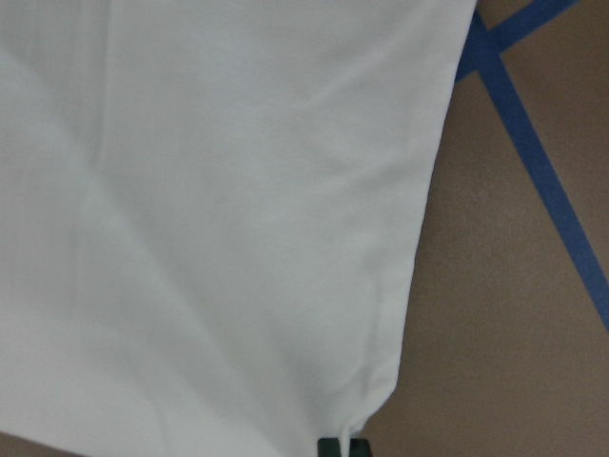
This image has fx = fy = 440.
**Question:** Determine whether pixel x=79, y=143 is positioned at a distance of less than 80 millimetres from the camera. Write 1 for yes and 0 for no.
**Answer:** 0

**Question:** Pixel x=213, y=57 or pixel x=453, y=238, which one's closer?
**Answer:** pixel x=213, y=57

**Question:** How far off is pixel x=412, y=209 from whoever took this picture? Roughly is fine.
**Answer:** 188 millimetres or so.

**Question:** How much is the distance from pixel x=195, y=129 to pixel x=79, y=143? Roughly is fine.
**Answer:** ~49 millimetres

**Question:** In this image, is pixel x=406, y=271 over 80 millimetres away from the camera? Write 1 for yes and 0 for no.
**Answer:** 1

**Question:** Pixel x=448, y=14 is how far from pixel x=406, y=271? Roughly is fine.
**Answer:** My estimate is 104 millimetres.

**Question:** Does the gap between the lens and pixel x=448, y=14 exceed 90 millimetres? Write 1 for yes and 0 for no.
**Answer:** 1

